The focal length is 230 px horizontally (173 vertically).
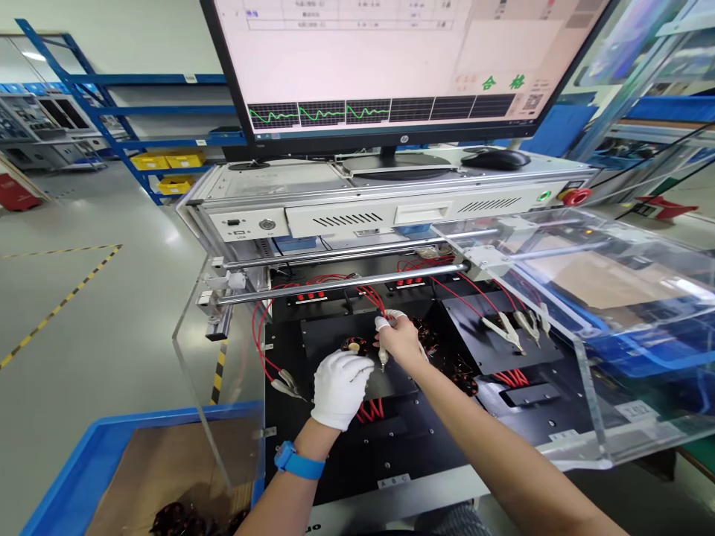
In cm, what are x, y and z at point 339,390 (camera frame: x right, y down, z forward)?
(-2.6, 22.7, 31.8)

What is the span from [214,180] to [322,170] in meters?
0.195

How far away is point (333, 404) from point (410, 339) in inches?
6.23

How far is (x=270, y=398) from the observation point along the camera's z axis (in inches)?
17.35

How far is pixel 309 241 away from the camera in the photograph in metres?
0.939

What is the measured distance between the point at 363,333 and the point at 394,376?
0.367ft

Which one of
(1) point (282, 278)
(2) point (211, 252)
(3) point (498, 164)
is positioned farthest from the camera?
(1) point (282, 278)

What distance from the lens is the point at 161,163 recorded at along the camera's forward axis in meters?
2.686

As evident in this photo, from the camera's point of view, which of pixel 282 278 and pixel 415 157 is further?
pixel 282 278

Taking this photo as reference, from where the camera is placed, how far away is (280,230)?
360mm

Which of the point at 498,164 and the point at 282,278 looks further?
the point at 282,278

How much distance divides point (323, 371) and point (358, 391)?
62 millimetres

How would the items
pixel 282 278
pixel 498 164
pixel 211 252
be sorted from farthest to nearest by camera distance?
pixel 282 278
pixel 498 164
pixel 211 252

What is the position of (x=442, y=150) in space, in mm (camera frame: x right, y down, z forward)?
(191, -354, 562)

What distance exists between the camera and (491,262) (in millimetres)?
338

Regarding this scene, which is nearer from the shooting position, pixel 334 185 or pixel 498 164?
pixel 334 185

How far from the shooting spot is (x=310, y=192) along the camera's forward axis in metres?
0.348

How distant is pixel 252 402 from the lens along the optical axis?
0.426 metres

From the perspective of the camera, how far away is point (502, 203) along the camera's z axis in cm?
42.8

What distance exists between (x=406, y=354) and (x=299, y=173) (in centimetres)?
44.4

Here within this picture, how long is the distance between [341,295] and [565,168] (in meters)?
0.567

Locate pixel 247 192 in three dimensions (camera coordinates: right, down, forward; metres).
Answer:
(-0.162, -0.147, 0.334)

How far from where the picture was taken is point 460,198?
0.390m
